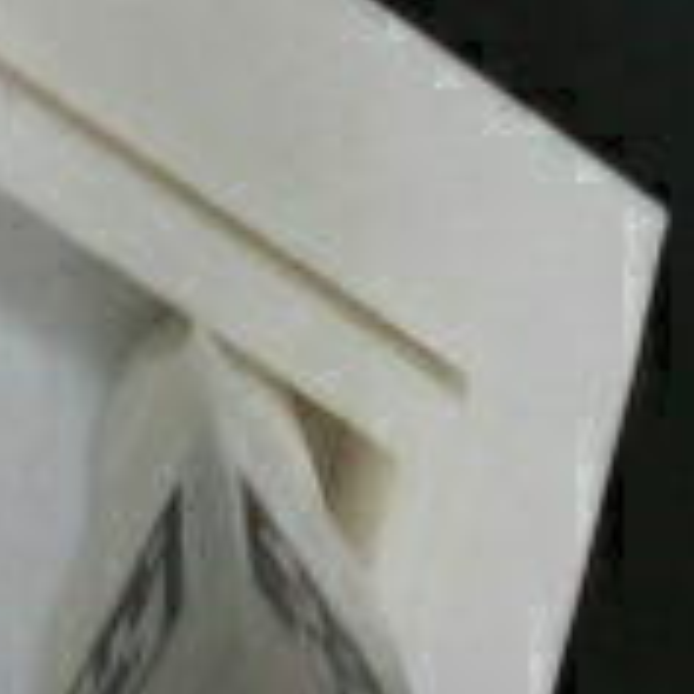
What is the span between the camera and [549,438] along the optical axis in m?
0.125

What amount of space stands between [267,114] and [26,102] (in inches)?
1.15

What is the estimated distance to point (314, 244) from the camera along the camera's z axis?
11.6 centimetres

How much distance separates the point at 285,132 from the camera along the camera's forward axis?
0.114 metres

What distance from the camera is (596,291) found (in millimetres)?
124

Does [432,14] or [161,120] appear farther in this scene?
[432,14]

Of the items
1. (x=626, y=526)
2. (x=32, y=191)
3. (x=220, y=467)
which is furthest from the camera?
(x=626, y=526)

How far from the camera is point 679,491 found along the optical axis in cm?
16.3

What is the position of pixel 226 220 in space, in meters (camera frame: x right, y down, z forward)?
(-0.015, -0.009, 0.115)

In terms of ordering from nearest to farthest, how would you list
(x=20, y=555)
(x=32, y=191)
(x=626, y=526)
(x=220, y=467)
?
(x=220, y=467) < (x=32, y=191) < (x=20, y=555) < (x=626, y=526)

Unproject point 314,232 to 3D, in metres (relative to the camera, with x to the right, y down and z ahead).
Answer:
(-0.004, -0.008, 0.116)

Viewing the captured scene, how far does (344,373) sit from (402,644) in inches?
0.89

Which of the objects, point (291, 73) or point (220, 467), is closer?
point (220, 467)

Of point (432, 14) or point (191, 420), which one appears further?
point (432, 14)

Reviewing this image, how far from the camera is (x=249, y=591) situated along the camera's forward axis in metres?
0.073

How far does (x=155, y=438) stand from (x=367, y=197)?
0.102 feet

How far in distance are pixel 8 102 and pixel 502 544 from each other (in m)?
0.071

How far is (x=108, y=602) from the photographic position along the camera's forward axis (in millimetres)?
92

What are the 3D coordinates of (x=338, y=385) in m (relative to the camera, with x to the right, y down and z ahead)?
(-0.001, 0.003, 0.119)

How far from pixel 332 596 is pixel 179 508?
1.7 centimetres

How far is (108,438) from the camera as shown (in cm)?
13.5

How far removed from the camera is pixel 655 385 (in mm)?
159
